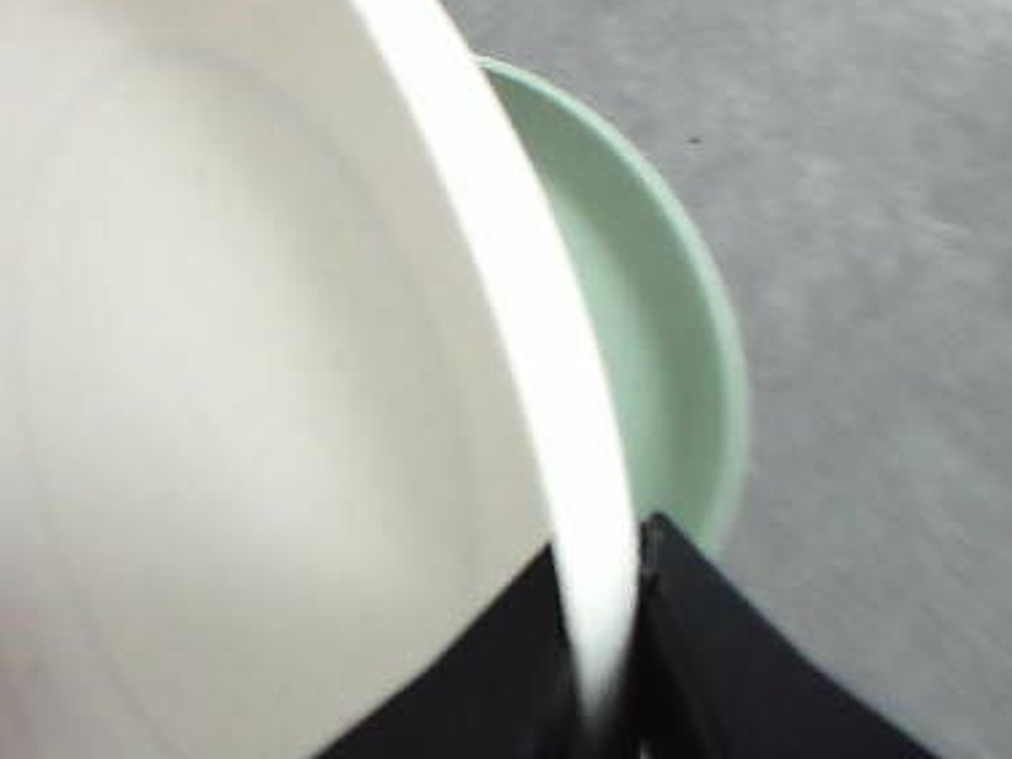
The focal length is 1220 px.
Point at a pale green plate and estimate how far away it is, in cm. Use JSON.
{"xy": [652, 351], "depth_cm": 36.4}
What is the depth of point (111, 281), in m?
0.196
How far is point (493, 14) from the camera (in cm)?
67.6
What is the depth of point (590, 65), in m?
0.658
